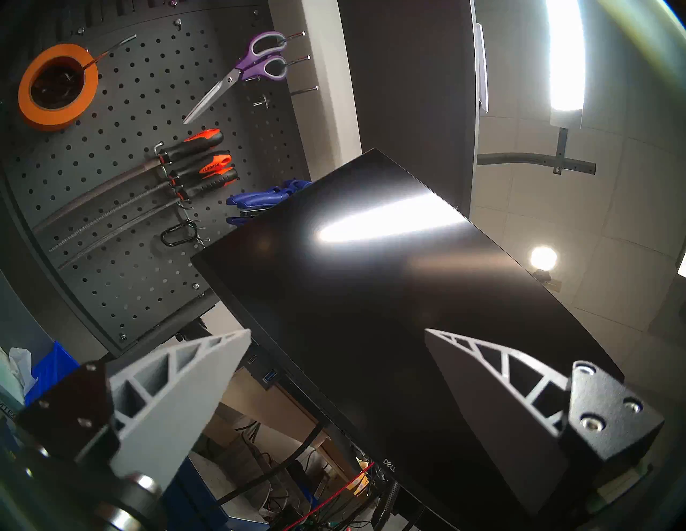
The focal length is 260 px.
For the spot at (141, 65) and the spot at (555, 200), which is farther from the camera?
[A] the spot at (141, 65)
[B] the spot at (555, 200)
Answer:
[B] the spot at (555, 200)
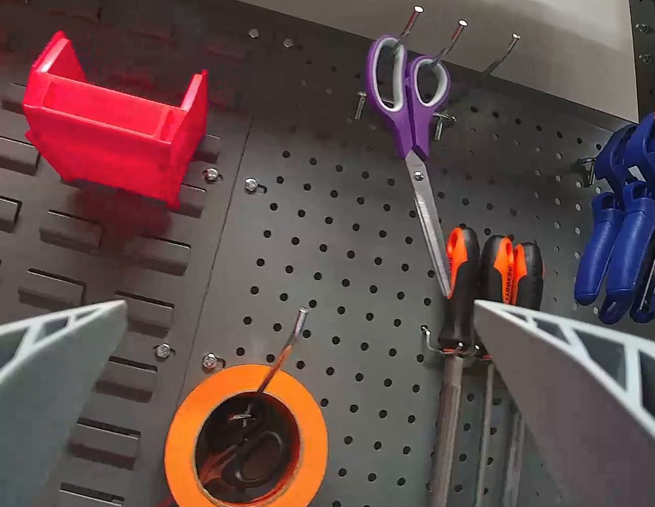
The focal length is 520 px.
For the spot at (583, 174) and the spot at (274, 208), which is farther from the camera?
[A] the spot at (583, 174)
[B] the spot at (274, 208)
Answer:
[A] the spot at (583, 174)
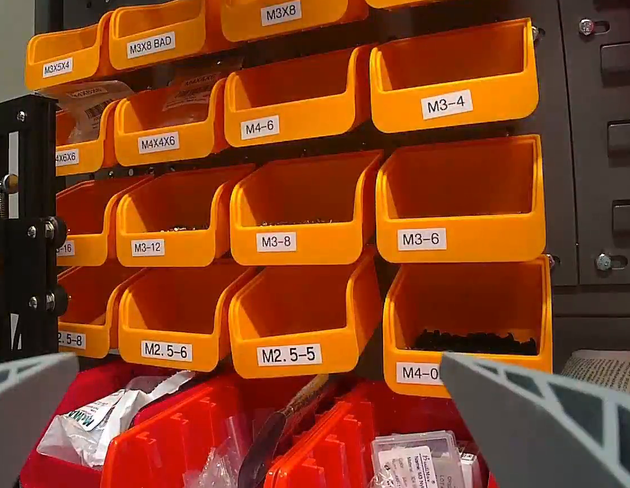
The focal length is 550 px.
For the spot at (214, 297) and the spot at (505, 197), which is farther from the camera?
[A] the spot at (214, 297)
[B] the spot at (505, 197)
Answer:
[A] the spot at (214, 297)
